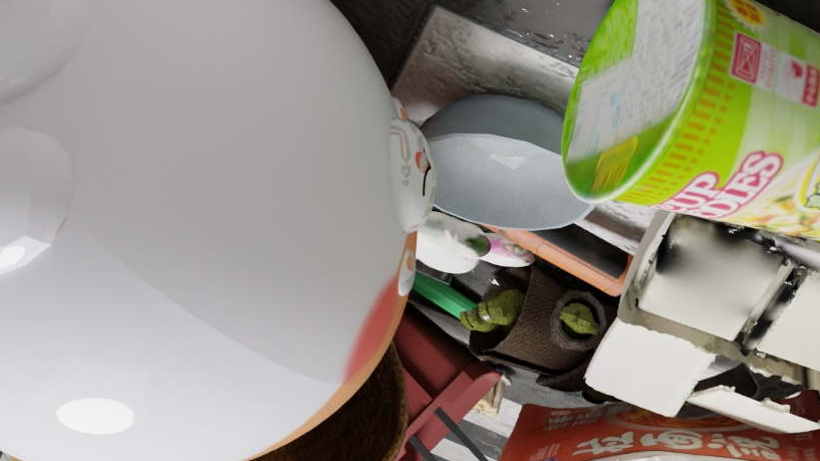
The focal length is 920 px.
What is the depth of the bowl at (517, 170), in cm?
50.7
